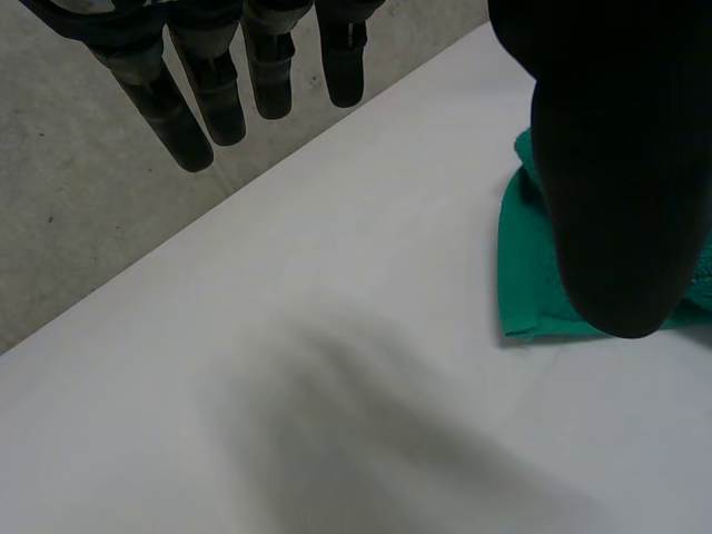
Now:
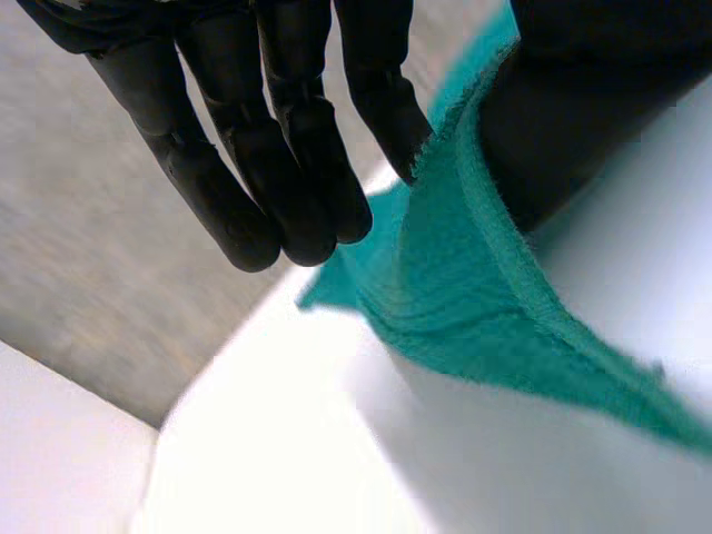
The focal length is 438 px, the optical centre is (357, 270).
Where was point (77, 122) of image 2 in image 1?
out of view
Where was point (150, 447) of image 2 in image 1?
out of view
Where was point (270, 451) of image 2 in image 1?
out of view
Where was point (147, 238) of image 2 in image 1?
out of view
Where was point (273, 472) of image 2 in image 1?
out of view
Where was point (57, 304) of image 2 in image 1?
out of view
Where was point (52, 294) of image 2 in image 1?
out of view
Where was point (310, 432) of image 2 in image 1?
out of view
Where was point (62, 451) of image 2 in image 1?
out of view
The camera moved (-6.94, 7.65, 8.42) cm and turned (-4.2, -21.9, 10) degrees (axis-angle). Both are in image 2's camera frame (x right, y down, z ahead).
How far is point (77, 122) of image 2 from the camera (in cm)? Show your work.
Same point in image 1: out of view, so can't triangulate
Depth by eye ~ 46.1 cm
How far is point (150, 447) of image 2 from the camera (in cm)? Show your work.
Same point in image 1: out of view, so can't triangulate
Depth by eye ~ 50.0 cm
